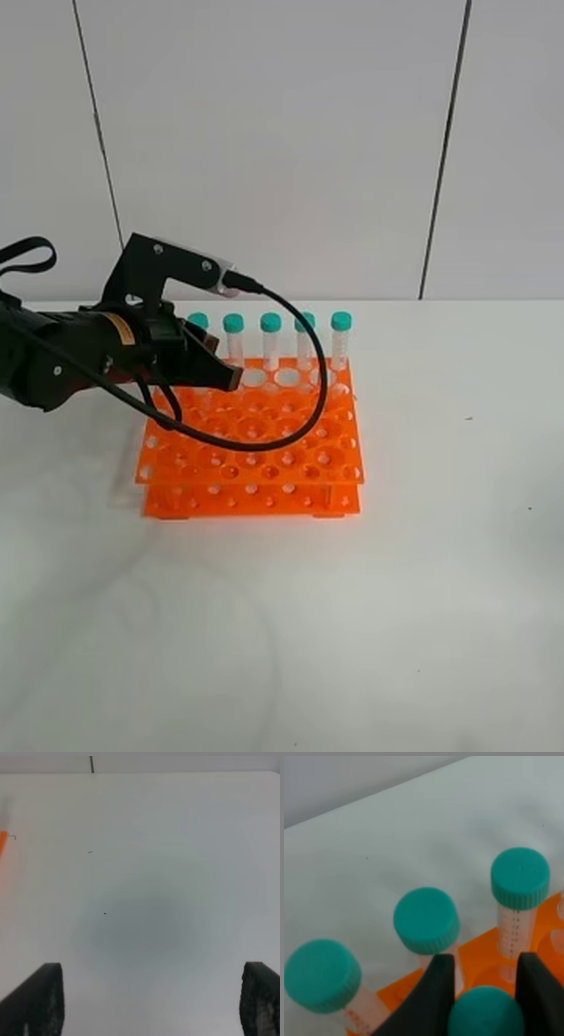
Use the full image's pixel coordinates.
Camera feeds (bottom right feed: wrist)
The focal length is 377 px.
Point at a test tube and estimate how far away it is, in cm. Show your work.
Location: (484, 1012)
Endpoints: (451, 1011), (521, 1011)
Size in pixels = 521 - 451 = 70 px
True size ≈ 2.0 cm
Distance = focal length * true size / size in pixels = 377 * 2.0 / 70 = 10.8 cm
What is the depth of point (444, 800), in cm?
34.9
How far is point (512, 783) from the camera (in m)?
0.359
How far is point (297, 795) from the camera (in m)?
0.339
